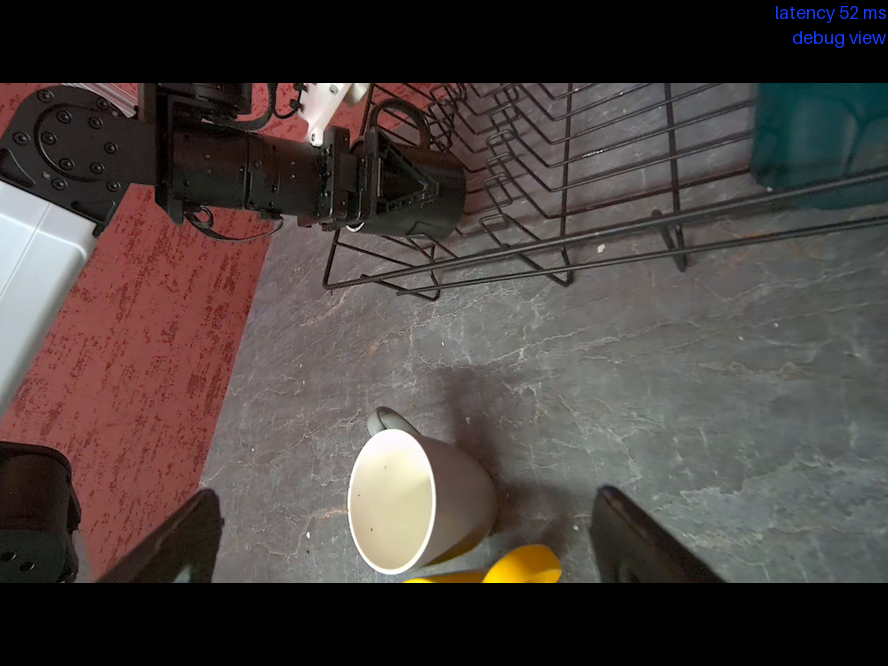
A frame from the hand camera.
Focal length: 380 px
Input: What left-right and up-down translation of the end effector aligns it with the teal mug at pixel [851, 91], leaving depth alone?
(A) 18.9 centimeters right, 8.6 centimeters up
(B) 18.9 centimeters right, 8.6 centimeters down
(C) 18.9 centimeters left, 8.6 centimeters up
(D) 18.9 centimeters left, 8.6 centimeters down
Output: A
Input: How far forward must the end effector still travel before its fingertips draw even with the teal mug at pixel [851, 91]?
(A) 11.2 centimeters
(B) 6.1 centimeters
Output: A
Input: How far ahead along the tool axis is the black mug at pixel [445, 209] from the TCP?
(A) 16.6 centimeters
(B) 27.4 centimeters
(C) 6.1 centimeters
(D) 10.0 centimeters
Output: B
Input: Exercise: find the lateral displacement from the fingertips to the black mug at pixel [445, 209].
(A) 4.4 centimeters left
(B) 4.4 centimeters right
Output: B
